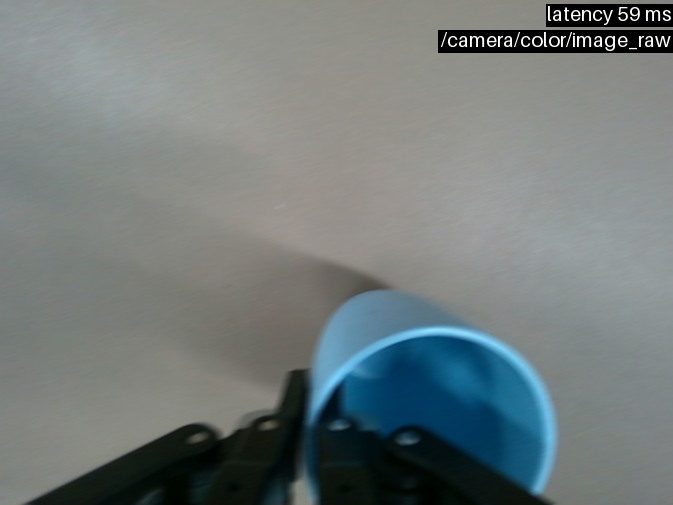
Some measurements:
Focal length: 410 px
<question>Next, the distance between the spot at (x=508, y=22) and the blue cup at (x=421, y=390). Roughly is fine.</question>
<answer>0.18 m</answer>
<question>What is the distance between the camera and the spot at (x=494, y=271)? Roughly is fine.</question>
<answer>0.21 m</answer>
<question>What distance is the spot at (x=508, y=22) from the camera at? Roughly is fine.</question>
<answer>0.19 m</answer>
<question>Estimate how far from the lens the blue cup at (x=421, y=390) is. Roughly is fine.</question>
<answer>0.20 m</answer>
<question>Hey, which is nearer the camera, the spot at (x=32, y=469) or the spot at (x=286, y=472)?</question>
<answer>the spot at (x=286, y=472)</answer>
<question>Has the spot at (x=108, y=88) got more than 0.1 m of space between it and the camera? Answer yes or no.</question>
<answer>yes</answer>
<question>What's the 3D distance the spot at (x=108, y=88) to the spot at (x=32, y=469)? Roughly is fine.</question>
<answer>0.21 m</answer>
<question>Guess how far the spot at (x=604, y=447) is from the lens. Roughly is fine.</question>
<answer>0.23 m</answer>
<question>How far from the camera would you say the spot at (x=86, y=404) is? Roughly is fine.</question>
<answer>0.22 m</answer>
